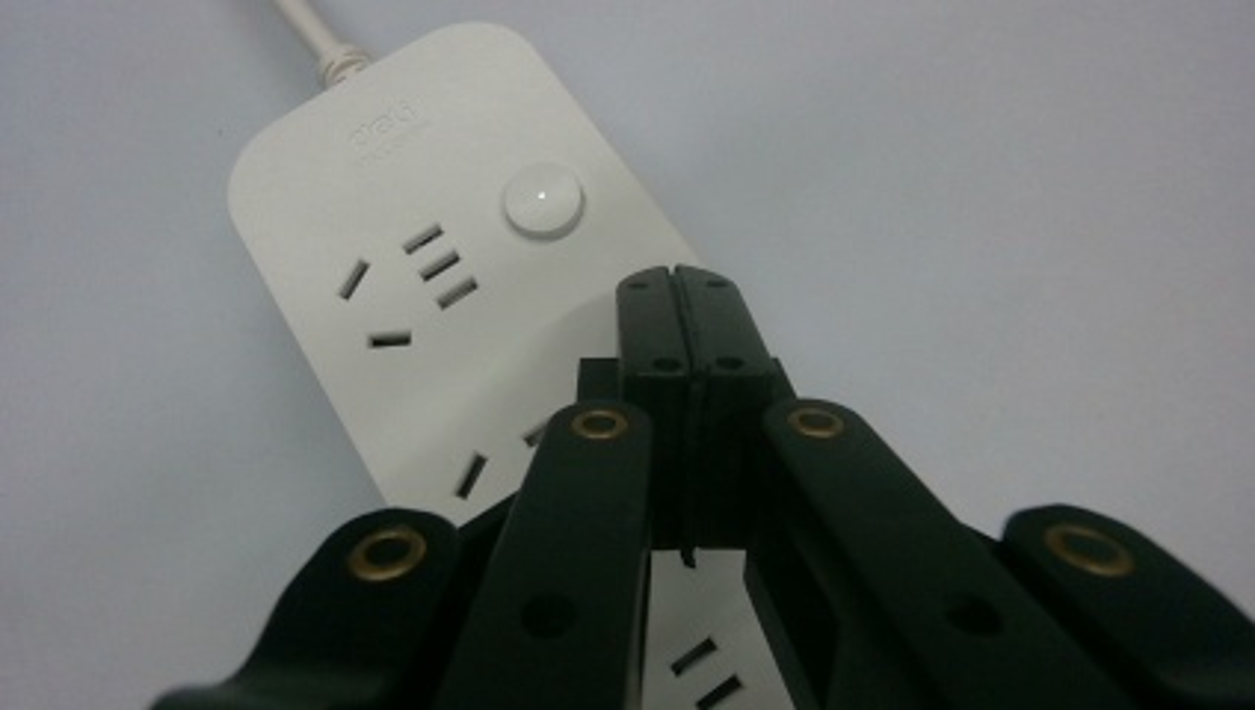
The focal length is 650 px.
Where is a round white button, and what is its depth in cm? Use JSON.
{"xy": [543, 190], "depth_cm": 11.9}
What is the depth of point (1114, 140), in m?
0.152
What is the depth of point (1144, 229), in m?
0.145
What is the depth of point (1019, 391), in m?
0.137
